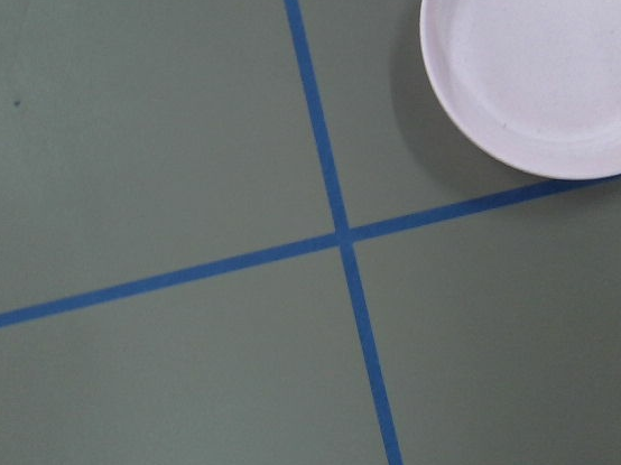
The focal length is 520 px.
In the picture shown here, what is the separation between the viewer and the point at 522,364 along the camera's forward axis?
0.357 metres

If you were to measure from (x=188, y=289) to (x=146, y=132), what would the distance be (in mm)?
120

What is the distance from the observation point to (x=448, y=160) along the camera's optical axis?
0.363 m

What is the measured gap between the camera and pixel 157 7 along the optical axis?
0.386 metres

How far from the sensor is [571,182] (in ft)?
1.163

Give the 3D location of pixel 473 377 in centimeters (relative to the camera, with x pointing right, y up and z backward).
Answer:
(11.4, -10.1, -36.1)

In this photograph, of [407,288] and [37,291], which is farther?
[37,291]

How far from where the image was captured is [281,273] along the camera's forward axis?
375 millimetres

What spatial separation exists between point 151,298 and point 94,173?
10.3 centimetres

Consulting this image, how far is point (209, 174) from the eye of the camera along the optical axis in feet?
1.248

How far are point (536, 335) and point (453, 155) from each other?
13.7cm

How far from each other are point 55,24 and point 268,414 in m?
0.331

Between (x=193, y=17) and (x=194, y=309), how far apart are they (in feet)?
0.702

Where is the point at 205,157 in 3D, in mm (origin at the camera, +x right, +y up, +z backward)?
(-76, 55, -381)

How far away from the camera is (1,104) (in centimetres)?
39.7

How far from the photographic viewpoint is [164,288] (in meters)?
0.384

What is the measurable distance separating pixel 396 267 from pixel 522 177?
10.7 cm

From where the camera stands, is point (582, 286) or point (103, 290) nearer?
point (582, 286)

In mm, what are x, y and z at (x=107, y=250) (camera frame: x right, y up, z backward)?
(-151, -13, -388)

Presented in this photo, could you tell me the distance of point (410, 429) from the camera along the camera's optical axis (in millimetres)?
365
